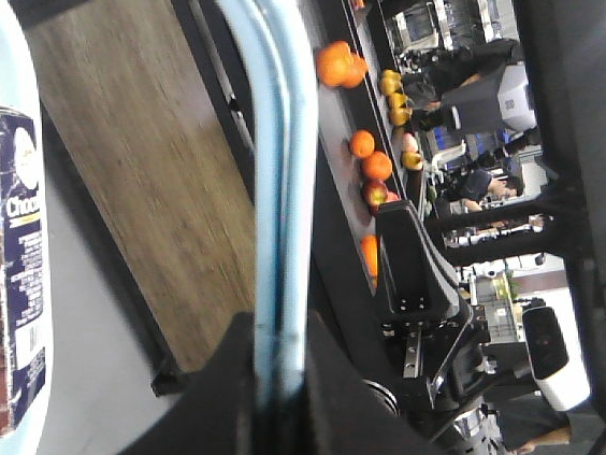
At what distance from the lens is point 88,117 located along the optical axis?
116.4 cm

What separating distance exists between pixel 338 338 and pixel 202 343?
408 mm

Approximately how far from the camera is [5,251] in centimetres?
22.9

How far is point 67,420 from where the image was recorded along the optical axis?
48.84 inches

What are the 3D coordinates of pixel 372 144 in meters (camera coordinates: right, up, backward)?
(0.196, 0.235, -1.509)

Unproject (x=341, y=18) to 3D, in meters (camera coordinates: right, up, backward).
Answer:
(0.111, 0.610, -1.549)

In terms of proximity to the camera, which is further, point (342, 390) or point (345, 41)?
point (345, 41)

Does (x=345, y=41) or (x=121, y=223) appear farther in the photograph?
(x=345, y=41)

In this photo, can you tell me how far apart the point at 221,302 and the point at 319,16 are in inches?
33.56

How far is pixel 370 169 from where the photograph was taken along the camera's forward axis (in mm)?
1530

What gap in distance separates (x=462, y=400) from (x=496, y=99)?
8.212ft

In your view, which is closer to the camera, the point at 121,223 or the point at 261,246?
the point at 261,246

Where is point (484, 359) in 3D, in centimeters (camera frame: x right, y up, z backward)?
(11.9, -8.7, -36.0)

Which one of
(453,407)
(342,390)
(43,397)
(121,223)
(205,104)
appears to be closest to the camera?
(342,390)

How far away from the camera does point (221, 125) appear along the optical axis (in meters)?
1.09

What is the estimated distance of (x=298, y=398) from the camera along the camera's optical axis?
0.09 m

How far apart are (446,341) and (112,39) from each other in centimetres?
98.3

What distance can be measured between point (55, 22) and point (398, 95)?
4.976 feet

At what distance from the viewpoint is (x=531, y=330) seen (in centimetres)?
34.4

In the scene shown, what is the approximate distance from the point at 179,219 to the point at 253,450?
3.902 ft

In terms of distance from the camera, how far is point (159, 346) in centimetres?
145.3

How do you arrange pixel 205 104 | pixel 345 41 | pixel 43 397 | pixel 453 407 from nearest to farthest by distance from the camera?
1. pixel 43 397
2. pixel 453 407
3. pixel 205 104
4. pixel 345 41

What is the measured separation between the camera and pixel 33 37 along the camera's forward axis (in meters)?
1.10
